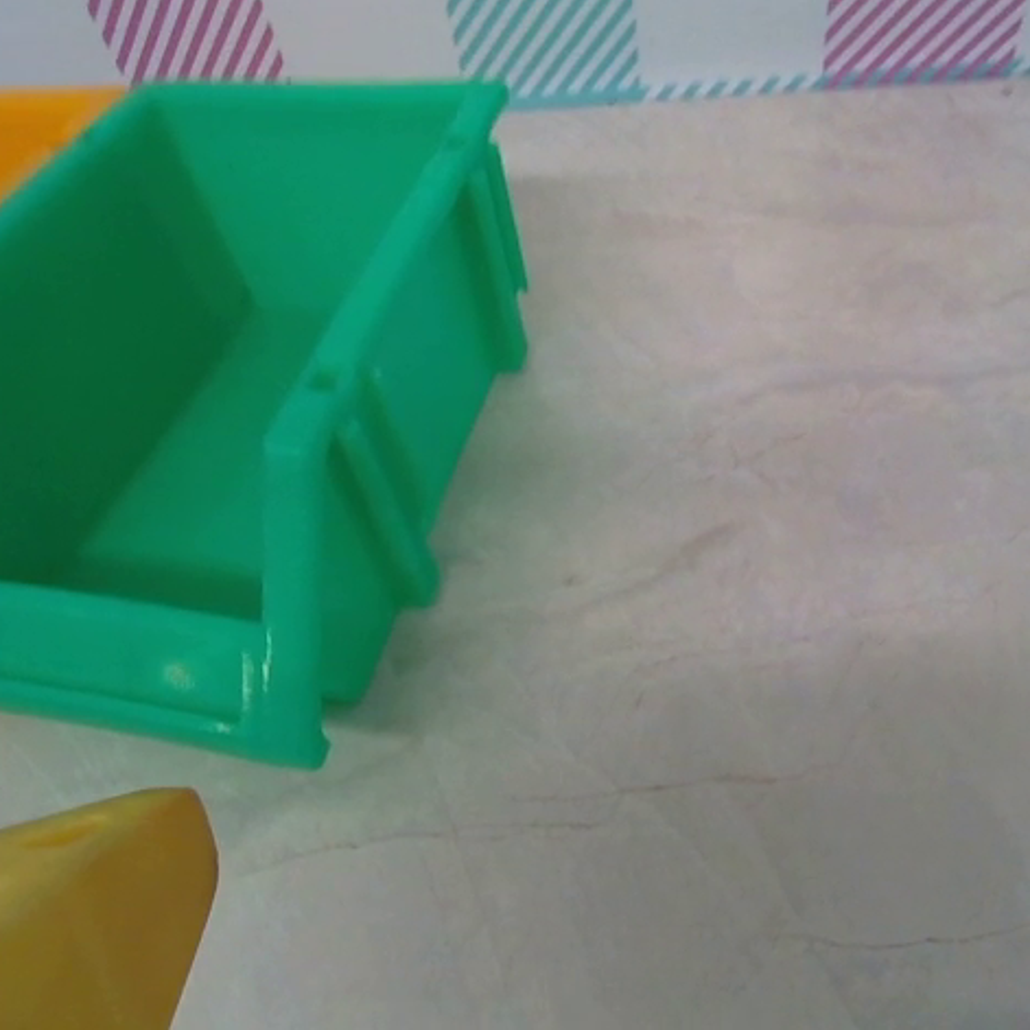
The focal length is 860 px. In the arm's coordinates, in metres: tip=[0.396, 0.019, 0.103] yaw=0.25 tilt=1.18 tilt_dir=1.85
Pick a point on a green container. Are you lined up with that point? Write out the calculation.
Green container: pixel (221, 342)
Spot straight below the gripper: (674, 1012)
Offset right in the image ≈ -0.145 m
Offset up in the image ≈ 0.202 m
Image right, in the arm's axes = (cos(yaw), sin(yaw)) = (cos(0.25), sin(0.25)) = (0.969, 0.247)
Image up, in the arm's axes = (-sin(yaw), cos(yaw)) = (-0.247, 0.969)
Move = offset right · image right + offset up · image up = -0.145 · (0.969, 0.247) + 0.202 · (-0.247, 0.969) = (-0.190, 0.160) m
Target = tip + move = (0.396, 0.019) + (-0.190, 0.160) = (0.206, 0.179) m
Length of the move = √((-0.190)² + 0.160²) = 0.248 m
Lined up (within 0.02 m)? 0.248 ≥ 0.02, so no
